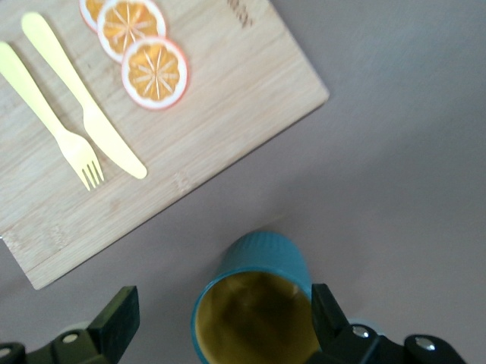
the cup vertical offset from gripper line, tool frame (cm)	6 down
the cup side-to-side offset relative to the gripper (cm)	2 right
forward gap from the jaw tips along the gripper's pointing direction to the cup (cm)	8
